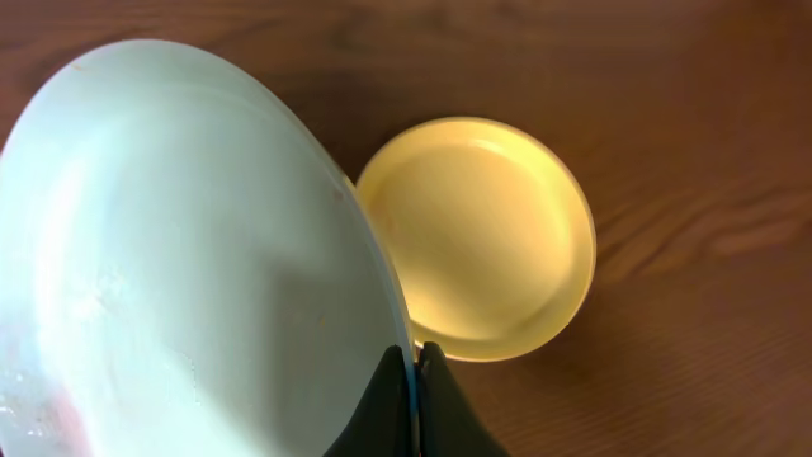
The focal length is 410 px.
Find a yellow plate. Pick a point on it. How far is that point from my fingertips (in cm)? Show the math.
Where the fingertips would meet: pixel (401, 378), depth ≈ 9.5 cm
Yellow plate: pixel (489, 235), depth ≈ 32.7 cm
Ahead = object depth − fingertip depth = 32.7 − 9.5 = 23.2 cm
Right of the fingertips ≈ 6.9 cm
Down from the fingertips ≈ -2.8 cm
Straight-line distance = √(ahead² + right² + down²) = √(23.2² + 6.9² + (-2.8)²) = 24.4 cm
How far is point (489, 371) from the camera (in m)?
0.302
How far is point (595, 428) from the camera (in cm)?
30.0
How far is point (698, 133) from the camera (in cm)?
39.5
